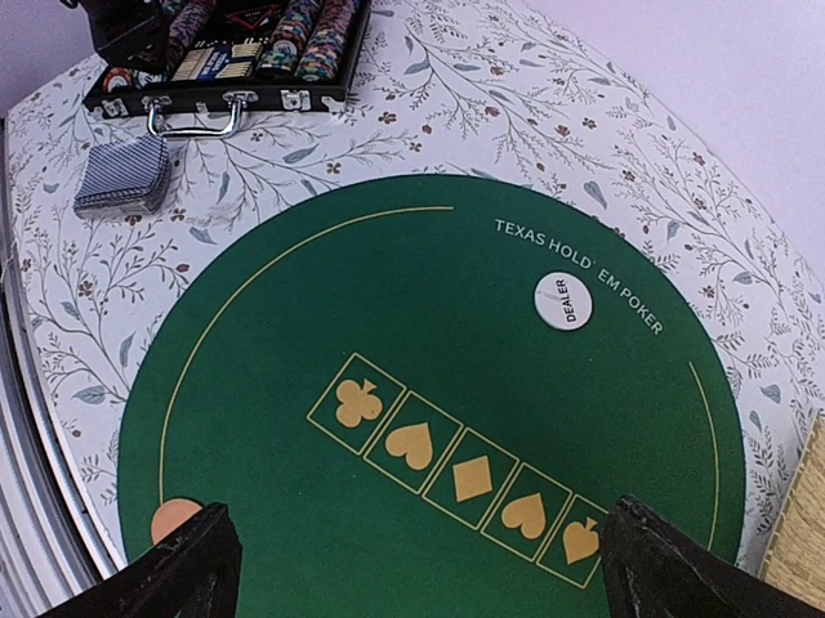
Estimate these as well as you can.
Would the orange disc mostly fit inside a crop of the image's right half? No
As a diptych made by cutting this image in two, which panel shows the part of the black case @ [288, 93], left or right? Left
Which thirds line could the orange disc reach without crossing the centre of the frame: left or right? Left
